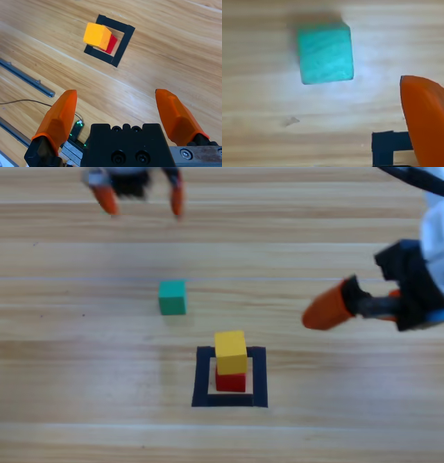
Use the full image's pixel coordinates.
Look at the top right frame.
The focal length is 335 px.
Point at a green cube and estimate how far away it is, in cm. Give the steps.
Position in the image: (324, 54)
Opposite edges: (299, 55), (352, 51)
Size in pixels = √((352 - 299)² + (55 - 51)²) = 53 px
Actual size ≈ 3.9 cm
Depth = focal length × actual size / size in pixels = 335 × 3.9 / 53 = 24.7 cm
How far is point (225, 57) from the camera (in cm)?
29.5
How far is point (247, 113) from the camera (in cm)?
31.0
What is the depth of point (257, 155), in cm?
32.3
